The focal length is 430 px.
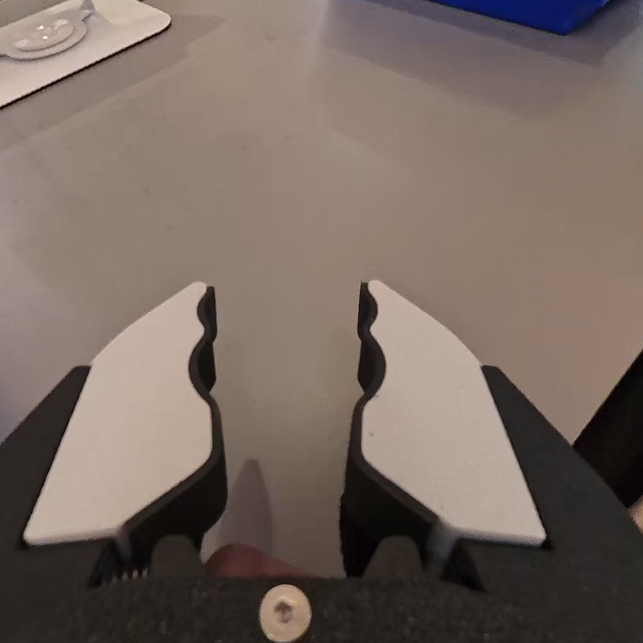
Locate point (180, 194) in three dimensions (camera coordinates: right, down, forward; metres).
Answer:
(-0.096, -0.087, 0.280)

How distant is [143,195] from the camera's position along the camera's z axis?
28.1 centimetres

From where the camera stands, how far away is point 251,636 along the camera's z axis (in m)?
0.05

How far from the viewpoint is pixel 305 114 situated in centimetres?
32.4

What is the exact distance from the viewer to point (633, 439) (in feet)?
1.03

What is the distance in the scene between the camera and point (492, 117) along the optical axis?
12.16 inches

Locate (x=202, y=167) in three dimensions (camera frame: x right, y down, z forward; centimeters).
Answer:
(-8.6, -11.0, 29.5)

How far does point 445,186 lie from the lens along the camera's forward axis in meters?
0.27

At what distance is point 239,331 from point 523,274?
151mm

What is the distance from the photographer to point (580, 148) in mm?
284

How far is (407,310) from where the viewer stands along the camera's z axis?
0.368ft

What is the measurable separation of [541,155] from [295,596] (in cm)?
30.5

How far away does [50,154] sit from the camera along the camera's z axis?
314mm

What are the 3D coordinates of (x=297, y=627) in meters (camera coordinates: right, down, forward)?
(-0.003, 0.036, 0.051)
